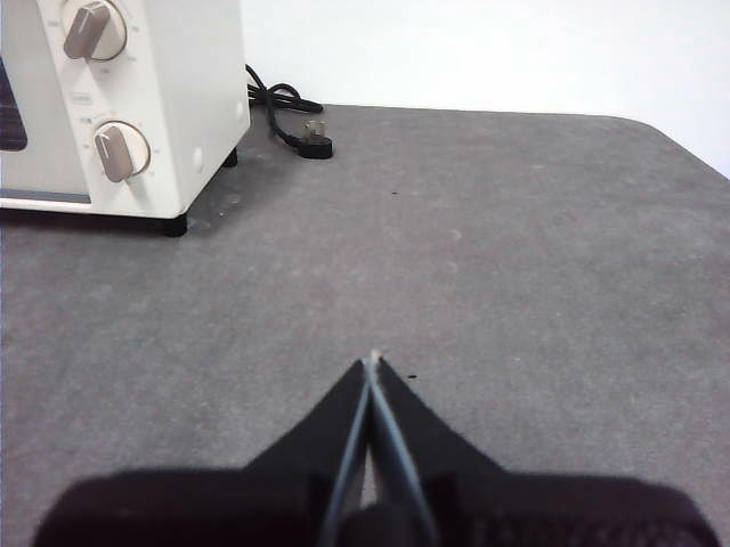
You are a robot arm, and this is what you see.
how about the spot at 15,365, is it farther than 66 centimetres from the camera
Return a boolean. Answer: false
I'm trying to tell which is farther from the camera, the spot at 104,505 or the spot at 50,71. Answer: The spot at 50,71 is more distant.
How far is the spot at 589,203 from where the picture was taken in centimeters? Answer: I'd say 49.7 centimetres.
